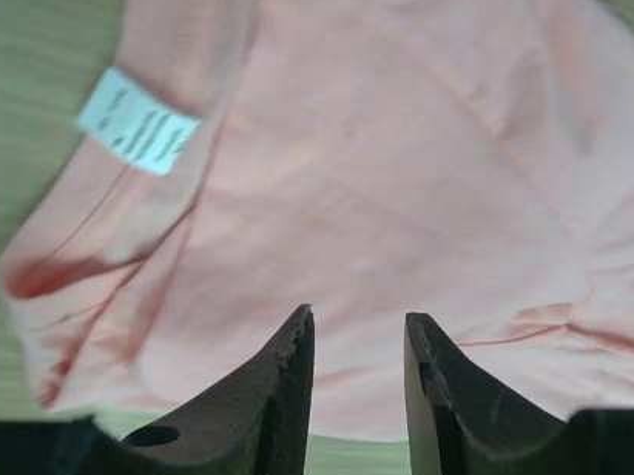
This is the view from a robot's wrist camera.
Side of the gripper the pink cloth located at x=438, y=134 is on (as seen in the image): right
For the pink cloth located at x=438, y=134 to get to the small white tag, it must be dragged across the image to the left.
